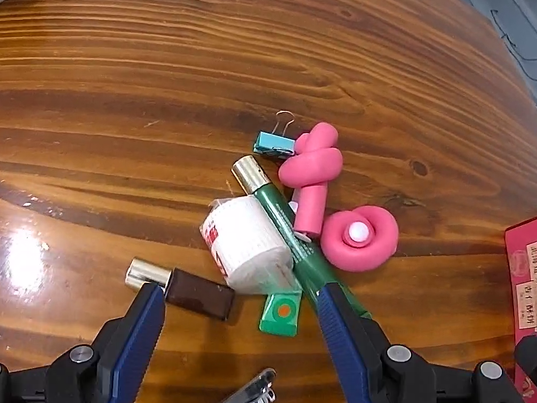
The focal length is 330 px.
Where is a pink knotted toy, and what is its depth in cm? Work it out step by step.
Position in the image: (317, 163)
Edge pixels: (280, 166), (327, 182)
Span in the image = √((327 − 280)² + (182 − 166)²) = 50 px
Actual span ≈ 2.8 cm
Distance = focal length × actual span / span in the image = 330 × 2.8 / 50 = 18.5 cm
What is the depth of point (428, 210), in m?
0.252
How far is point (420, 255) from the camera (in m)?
0.235
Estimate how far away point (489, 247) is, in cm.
26.3
